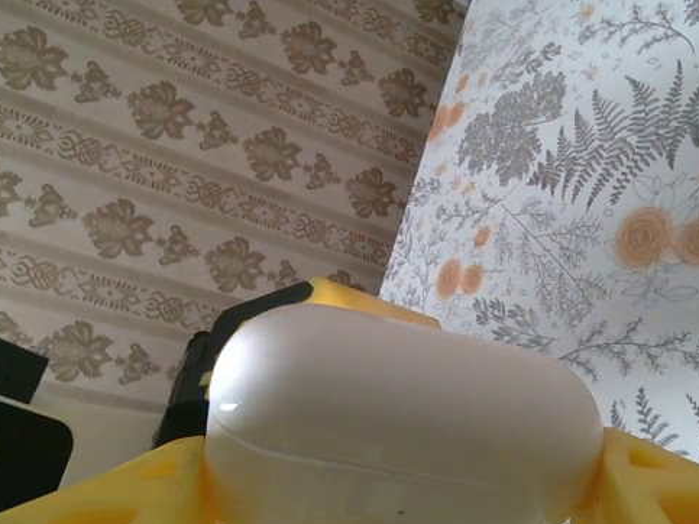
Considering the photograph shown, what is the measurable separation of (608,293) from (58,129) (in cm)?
56.9

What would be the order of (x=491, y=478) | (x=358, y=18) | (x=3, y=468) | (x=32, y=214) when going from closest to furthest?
(x=491, y=478) → (x=3, y=468) → (x=32, y=214) → (x=358, y=18)

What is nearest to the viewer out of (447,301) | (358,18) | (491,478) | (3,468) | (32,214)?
(491,478)

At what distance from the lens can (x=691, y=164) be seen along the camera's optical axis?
317 millimetres

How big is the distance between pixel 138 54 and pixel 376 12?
0.993 ft

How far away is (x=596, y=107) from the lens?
40.8cm

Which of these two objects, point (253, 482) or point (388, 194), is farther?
point (388, 194)

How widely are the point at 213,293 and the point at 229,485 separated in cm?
62.0

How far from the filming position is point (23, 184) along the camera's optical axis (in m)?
0.610

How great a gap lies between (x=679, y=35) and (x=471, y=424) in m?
0.383

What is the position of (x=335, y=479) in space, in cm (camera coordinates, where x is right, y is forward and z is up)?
(-0.2, 7.7, -3.0)

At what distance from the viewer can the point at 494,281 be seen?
0.465 metres

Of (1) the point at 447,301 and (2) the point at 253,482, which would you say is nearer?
(2) the point at 253,482

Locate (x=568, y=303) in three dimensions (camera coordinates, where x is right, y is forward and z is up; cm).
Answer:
(15.0, 37.8, -2.8)

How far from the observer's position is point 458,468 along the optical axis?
77mm

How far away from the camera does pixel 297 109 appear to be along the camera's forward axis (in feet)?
2.313

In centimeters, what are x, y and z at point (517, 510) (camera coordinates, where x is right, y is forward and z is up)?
(2.4, 8.0, -3.6)

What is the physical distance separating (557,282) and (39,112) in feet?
1.801

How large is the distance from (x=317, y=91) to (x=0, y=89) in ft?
1.117

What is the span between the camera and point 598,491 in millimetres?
77

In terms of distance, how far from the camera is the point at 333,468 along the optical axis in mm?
77

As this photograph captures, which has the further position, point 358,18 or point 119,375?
point 358,18

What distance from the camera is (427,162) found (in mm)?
653
